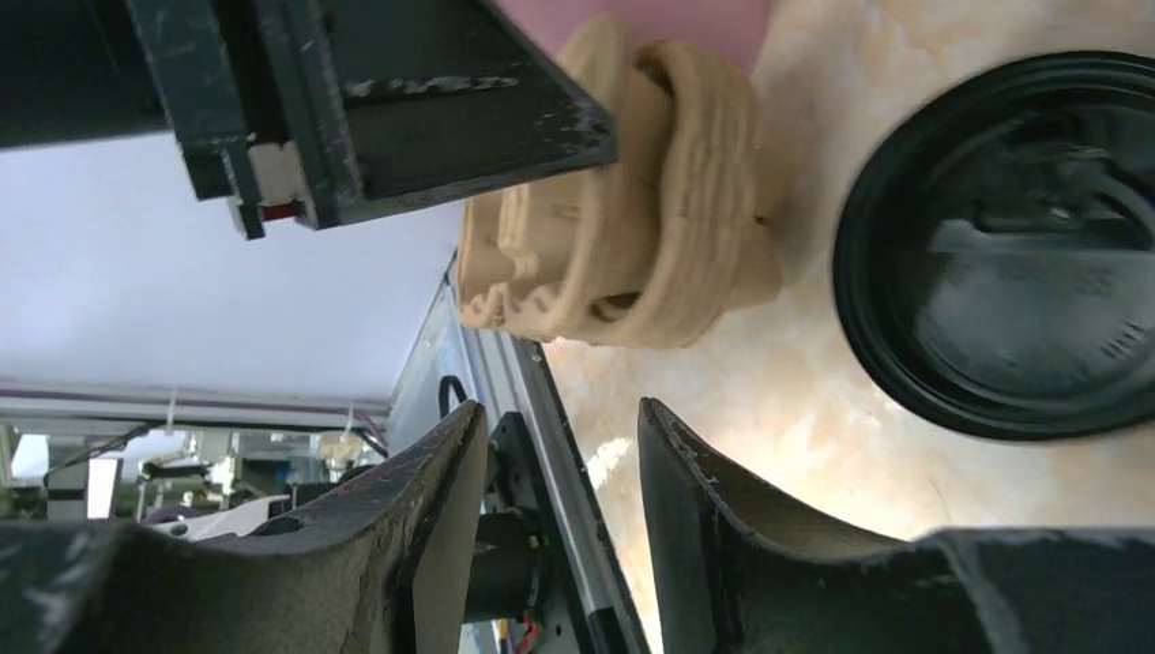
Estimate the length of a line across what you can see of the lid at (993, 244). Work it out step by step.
Real span ~ 9.3 cm
Opposite edges: (993, 68), (993, 439)
Span in the image = 439 - 68 = 371 px
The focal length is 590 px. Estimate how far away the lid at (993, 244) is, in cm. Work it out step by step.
Distance from the camera = focal length * real span / span in the image = 590 * 9.3 / 371 = 14.8 cm
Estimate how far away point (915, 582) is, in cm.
3.7
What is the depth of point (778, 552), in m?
0.053
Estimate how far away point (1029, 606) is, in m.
0.031
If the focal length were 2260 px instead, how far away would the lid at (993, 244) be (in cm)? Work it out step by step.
Distance from the camera = focal length * real span / span in the image = 2260 * 9.3 / 371 = 56.7 cm
